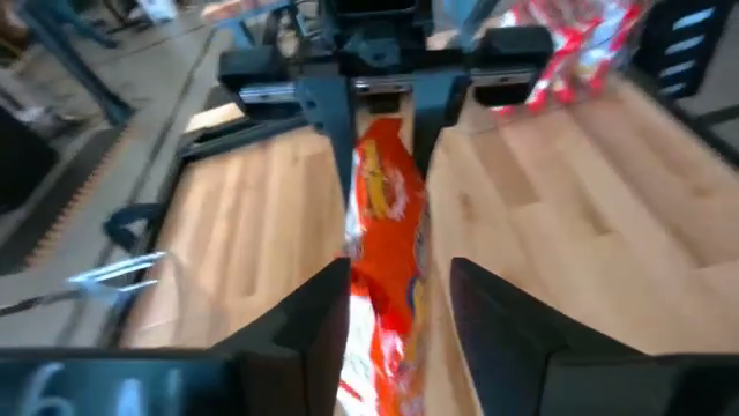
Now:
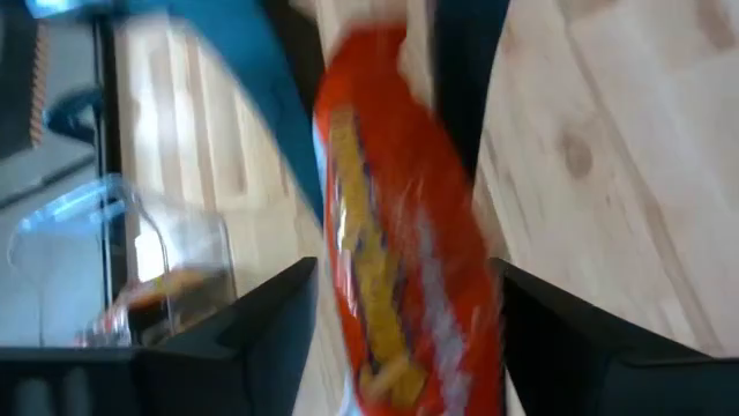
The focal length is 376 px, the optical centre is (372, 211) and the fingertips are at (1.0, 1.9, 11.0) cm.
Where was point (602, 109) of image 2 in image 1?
[531, 262]
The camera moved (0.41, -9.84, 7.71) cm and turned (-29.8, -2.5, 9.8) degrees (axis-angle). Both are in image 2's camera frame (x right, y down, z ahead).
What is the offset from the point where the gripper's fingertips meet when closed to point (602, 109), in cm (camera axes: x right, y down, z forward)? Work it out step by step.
Match in image 1: (531, 262)
Lens distortion: small
Without the rotation = (531, 262) rotated by (29.8, 2.5, -9.8) degrees = (555, 24)
Parallax in y = 24 - 109 = -85 px
Pixels from centre = 24 - 211 = -187 px
Depth = (focal length * move down - pixels from centre * move ahead) / parallax = (376 * (-9.84) - (-187) * 7.71) / (-85) = (-3699.84 - (-1441.77)) / (-85) = -2258.07 / (-85) = 26.6 cm
Right of the camera: about 16.5 cm
Down from the camera: about -7.3 cm
From the fingertips = (right, down, depth) - fingertips = (16.5, -7.3, 26.6) - (1.0, 1.9, 11.0) = (15.5, -9.2, 15.6) cm
If I closed now, would that point be between the fingertips? no
